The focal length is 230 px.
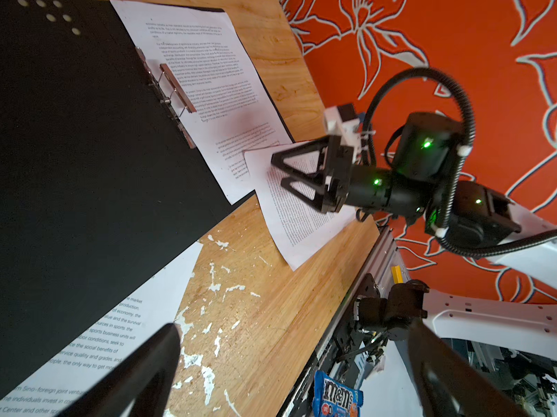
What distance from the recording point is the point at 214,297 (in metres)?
0.324

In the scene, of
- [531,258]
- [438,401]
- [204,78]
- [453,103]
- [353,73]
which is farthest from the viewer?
[353,73]

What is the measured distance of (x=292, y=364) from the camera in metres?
0.381

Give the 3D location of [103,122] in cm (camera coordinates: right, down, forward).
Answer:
(-20.2, -9.4, 28.1)

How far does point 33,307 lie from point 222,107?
0.322m

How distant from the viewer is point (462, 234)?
259mm

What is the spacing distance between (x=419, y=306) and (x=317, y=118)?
449 millimetres

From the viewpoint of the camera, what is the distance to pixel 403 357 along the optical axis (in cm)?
60.6

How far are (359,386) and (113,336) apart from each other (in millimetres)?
451

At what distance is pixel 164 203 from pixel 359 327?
0.445 meters

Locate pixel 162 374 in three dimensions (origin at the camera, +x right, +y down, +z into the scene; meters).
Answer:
(-0.041, 0.055, 0.088)

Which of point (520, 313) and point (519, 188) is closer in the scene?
point (520, 313)

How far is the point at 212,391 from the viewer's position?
0.298 m

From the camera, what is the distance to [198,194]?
1.109 ft

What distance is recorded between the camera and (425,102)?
55.0 centimetres

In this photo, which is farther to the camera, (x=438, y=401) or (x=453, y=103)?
(x=453, y=103)

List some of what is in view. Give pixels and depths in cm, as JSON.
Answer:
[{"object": "metal clip", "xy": [176, 90], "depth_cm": 32.6}]

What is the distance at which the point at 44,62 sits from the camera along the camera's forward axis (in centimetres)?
25.7
